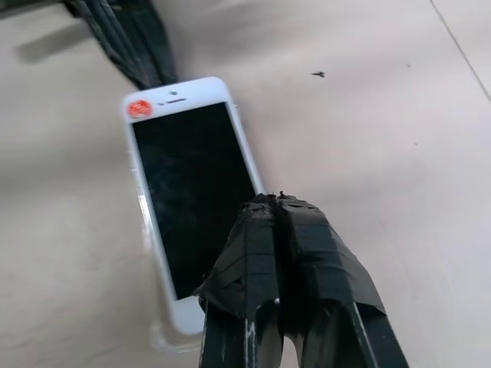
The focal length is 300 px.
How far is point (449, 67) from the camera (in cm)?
21.0
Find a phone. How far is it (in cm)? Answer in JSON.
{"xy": [196, 172], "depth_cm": 15.4}
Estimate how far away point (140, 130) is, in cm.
15.5
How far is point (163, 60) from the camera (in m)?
0.170
